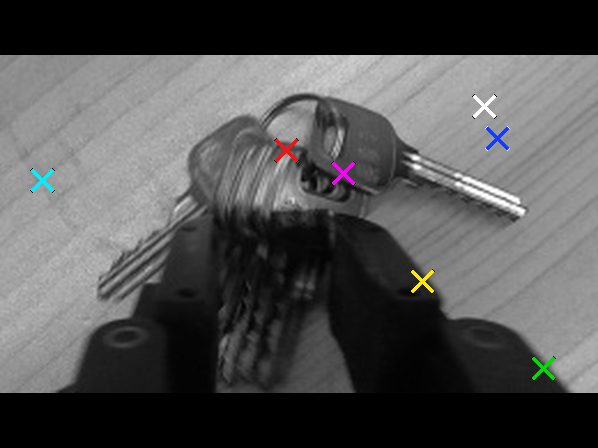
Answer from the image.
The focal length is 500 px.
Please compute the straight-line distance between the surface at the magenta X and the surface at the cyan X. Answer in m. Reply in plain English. 0.067 m
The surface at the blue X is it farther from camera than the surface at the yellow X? Yes.
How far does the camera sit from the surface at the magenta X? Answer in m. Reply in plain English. Around 0.091 m.
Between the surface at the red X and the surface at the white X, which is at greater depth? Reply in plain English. The surface at the white X is further.
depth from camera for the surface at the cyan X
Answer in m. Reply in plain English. It's 0.106 m away.
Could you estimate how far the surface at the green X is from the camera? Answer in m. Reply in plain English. Around 0.068 m.
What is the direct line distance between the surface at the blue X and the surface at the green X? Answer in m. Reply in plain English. 0.066 m or so.
